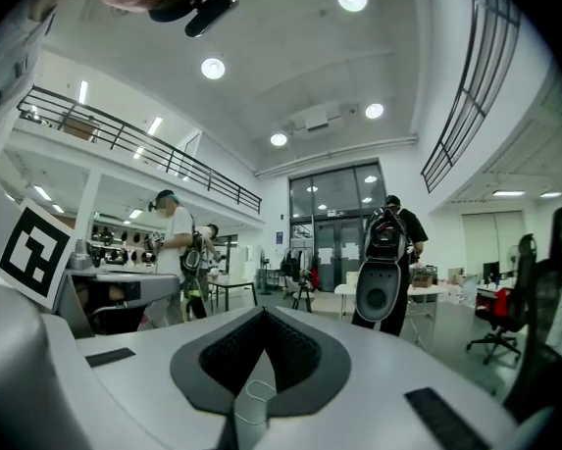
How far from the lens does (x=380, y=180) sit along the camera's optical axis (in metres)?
4.587

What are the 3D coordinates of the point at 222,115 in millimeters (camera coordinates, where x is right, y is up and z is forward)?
(-1800, 3554, 3982)

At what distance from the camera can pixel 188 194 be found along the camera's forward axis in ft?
10.272

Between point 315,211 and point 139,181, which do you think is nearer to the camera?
point 139,181

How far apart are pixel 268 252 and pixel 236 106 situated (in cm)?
493.8

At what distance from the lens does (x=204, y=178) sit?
363.7 centimetres

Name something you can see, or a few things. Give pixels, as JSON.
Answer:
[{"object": "backpack", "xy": [387, 234]}]

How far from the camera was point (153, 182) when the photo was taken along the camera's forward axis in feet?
7.762

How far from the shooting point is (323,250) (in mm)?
4836

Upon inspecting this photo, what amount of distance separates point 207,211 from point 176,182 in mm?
1154

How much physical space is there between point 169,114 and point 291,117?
3.741m

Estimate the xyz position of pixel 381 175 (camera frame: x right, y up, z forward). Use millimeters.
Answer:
(3446, 1704, 4589)

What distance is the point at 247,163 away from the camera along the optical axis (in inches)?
216.46

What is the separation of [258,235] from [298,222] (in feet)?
5.256

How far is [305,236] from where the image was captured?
16.981 ft

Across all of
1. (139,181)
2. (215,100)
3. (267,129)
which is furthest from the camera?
(267,129)

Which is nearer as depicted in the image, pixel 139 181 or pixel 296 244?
pixel 139 181

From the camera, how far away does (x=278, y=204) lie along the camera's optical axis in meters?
5.667
